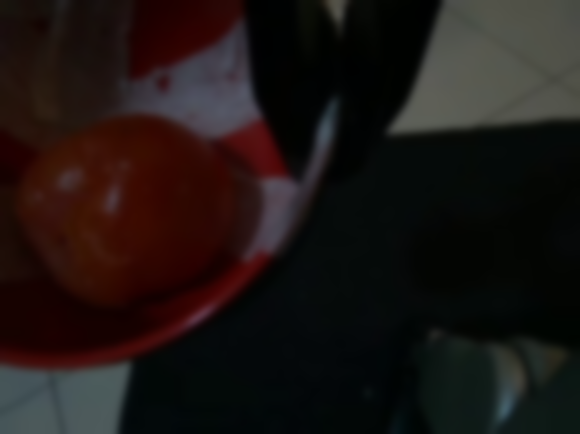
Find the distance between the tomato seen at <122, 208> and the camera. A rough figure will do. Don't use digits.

Four inches

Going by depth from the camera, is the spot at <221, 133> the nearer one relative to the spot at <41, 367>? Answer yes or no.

No

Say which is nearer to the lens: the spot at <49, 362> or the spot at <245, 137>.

The spot at <49, 362>

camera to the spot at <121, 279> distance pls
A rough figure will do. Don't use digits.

Four inches

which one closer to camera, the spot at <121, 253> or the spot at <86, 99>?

The spot at <121, 253>

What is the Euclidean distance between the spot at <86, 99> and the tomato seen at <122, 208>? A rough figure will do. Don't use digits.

Three inches

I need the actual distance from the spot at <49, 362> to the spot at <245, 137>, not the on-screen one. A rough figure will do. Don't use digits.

Four inches

